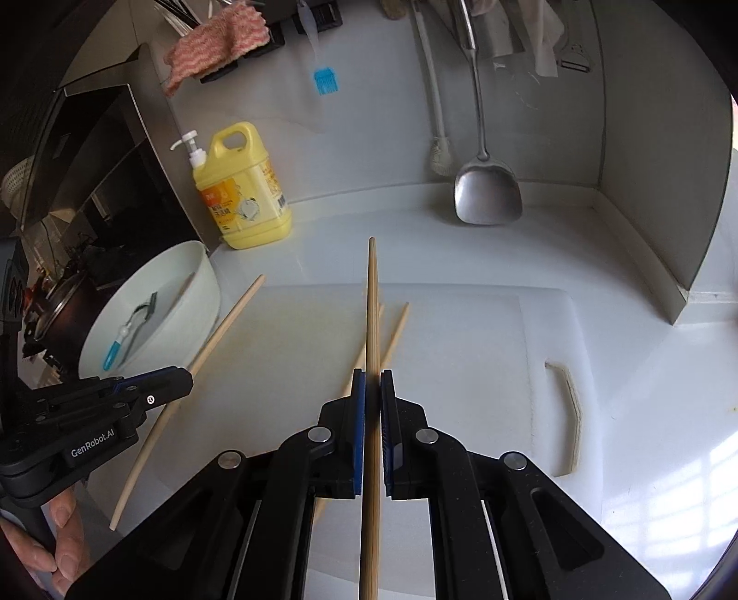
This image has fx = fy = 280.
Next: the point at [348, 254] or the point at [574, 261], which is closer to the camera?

point at [574, 261]

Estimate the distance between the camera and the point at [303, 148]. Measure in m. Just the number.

0.402

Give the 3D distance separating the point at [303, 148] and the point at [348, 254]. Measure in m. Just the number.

0.212

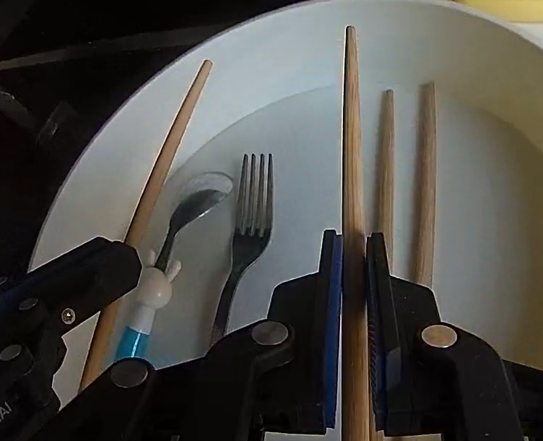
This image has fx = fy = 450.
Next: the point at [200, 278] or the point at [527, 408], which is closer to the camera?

point at [527, 408]

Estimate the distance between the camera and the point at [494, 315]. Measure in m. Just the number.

0.161

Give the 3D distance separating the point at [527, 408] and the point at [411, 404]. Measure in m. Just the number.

0.021

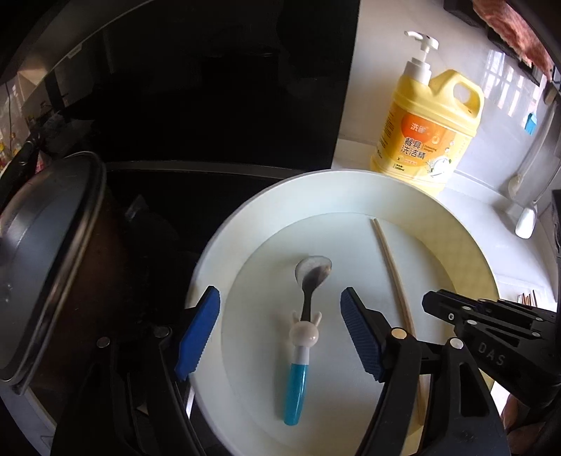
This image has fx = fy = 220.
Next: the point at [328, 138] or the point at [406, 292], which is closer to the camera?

point at [406, 292]

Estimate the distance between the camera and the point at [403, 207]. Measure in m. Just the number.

0.215

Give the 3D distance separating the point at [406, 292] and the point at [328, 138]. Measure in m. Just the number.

0.208

